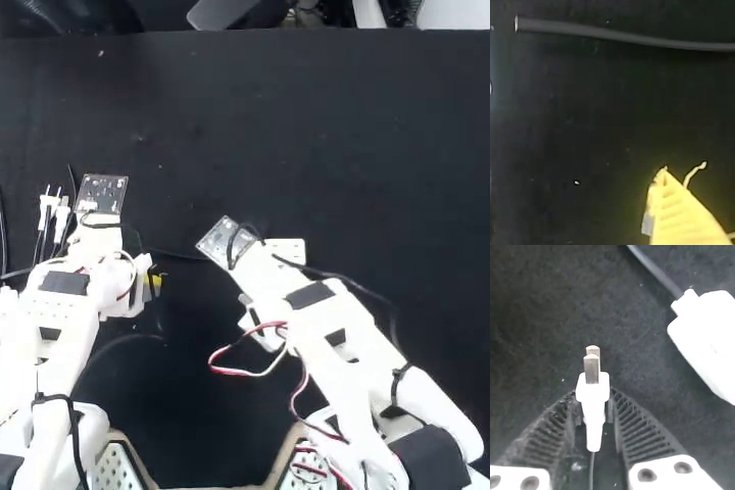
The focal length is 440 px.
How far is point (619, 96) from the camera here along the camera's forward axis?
0.483 ft

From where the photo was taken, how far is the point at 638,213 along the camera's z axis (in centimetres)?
15.1

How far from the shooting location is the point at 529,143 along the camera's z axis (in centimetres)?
14.2

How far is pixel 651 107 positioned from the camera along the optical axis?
0.491 ft

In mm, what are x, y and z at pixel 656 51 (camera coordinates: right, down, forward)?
(14, -23, 149)

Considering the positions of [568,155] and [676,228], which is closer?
[676,228]

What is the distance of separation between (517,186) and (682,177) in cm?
5.5

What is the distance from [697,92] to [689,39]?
18 mm

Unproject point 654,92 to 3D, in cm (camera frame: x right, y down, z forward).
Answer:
(1.4, -1.0, 14.9)

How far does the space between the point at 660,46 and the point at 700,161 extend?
41 millimetres

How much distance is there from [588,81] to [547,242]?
55mm

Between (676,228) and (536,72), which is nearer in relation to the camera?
(676,228)

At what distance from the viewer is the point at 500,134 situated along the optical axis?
5.49 inches

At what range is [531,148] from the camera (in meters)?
0.142

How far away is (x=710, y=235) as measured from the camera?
104 millimetres

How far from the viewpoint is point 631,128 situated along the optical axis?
149 mm

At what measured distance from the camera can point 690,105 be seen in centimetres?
15.2

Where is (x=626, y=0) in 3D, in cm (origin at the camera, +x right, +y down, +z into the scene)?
(0.4, -4.0, 14.6)

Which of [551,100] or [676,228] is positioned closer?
[676,228]

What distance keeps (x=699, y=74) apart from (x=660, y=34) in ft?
0.061
